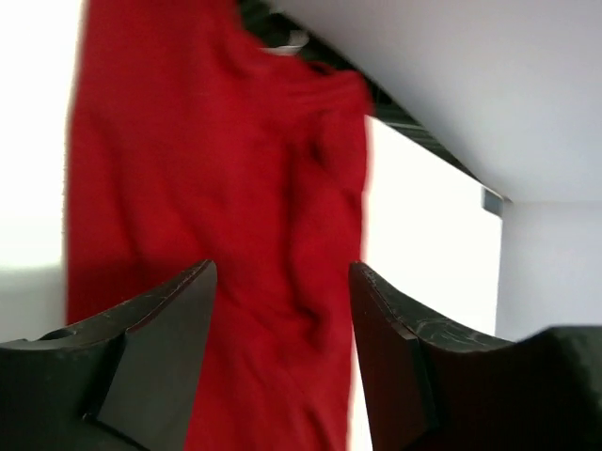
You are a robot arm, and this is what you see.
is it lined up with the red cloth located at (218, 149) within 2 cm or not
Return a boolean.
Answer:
false
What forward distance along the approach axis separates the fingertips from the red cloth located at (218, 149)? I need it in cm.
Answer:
7.9 cm
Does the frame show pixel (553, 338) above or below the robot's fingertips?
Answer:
below
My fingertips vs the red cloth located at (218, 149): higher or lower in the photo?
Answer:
lower
